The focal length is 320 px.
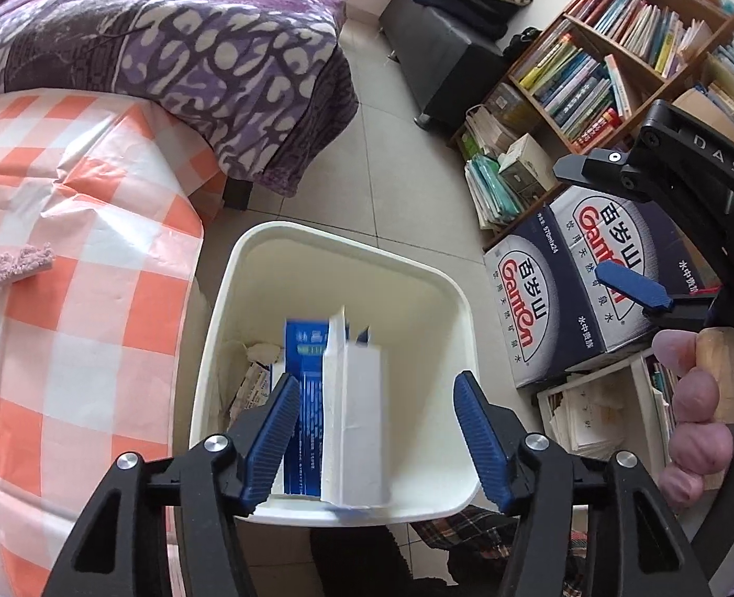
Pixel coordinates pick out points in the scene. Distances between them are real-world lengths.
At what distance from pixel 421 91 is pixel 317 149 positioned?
78.3 cm

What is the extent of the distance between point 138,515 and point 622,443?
3.006ft

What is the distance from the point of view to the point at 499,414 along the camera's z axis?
0.086m

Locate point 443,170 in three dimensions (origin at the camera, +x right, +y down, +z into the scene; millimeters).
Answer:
(243, -409, 956)

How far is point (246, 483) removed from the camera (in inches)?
2.53

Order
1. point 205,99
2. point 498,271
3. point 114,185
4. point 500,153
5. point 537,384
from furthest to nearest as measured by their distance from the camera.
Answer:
point 500,153 > point 498,271 > point 537,384 > point 205,99 > point 114,185

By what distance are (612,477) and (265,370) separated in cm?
42.9

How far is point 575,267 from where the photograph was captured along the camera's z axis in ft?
1.840

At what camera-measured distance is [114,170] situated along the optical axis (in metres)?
0.211

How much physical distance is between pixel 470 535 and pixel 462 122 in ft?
3.762

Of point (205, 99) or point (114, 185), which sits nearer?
point (114, 185)

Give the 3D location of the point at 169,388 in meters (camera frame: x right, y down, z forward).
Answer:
(-0.121, 0.054, 0.166)

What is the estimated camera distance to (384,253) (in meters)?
0.288

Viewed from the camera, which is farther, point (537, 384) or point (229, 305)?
point (537, 384)

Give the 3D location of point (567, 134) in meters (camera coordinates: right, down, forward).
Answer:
(0.495, -0.409, 0.614)

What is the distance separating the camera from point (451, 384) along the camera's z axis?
29.1 centimetres

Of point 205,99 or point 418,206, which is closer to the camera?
point 205,99

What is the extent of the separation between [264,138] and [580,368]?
712 millimetres

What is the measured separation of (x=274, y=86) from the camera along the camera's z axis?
0.311 m

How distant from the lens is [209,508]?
5.1 centimetres

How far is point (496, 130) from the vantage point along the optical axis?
0.826 meters

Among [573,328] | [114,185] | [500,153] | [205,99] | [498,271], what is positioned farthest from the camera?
[500,153]

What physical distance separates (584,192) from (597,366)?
37.3 centimetres
